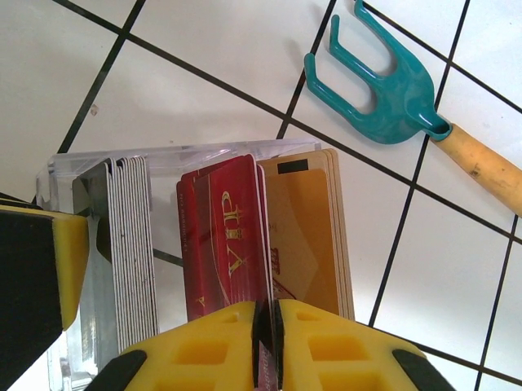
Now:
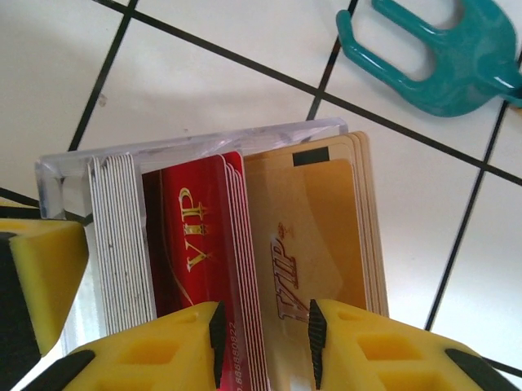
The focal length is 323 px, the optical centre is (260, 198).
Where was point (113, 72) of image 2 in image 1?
[106, 85]
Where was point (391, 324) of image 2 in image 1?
on the gripper
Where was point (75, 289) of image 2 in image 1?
[83, 276]
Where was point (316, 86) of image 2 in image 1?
[285, 112]
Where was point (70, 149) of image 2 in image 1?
[61, 152]
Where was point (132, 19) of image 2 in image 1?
[126, 41]
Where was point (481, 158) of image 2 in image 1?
[411, 178]
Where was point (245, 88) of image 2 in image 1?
[225, 109]
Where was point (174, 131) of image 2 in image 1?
[161, 142]
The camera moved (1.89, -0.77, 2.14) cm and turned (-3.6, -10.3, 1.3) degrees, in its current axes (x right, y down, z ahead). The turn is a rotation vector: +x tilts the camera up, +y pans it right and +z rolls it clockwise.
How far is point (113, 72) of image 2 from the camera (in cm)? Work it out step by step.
In image 1: (106, 85)
Lens distortion: small
Without the rotation = (106, 85) rotated by (3.6, 10.3, -1.3) degrees = (167, 73)
Shift in x = 167 - 113 = 54 px
Pixels from centre = 167 - 260 = -93 px
Depth = (focal length · move right - pixels from centre · move ahead) / shift = (323 · 1.89 - (-93) · 2.14) / 54 = (610.47 - (-199.02)) / 54 = 809.49 / 54 = 15.0 cm
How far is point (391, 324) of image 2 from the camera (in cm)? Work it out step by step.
In image 1: it moves with the camera, so can't triangulate
Estimated depth ≈ 7.3 cm
